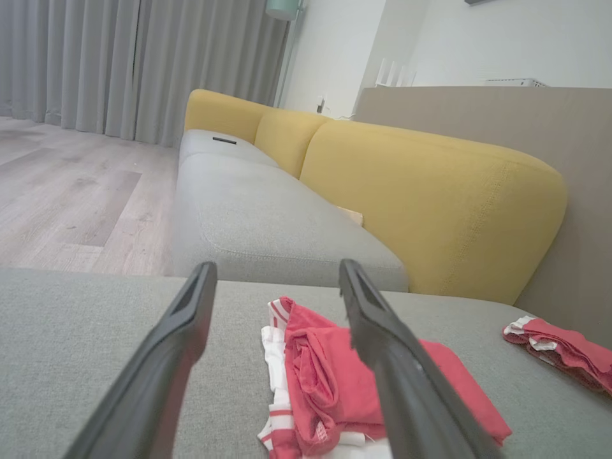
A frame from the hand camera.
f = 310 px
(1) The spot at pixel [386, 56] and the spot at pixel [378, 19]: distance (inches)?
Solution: About 7.8 in.
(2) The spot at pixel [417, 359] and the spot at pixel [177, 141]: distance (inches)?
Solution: About 147.4 in.
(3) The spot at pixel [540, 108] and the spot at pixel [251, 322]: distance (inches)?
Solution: About 41.9 in.
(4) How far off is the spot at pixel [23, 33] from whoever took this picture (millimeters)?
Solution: Maybe 2587 mm.
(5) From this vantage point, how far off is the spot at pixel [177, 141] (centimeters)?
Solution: Depth: 337.6 cm.
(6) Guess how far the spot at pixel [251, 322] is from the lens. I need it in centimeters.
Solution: Roughly 35.5 cm from the viewpoint.
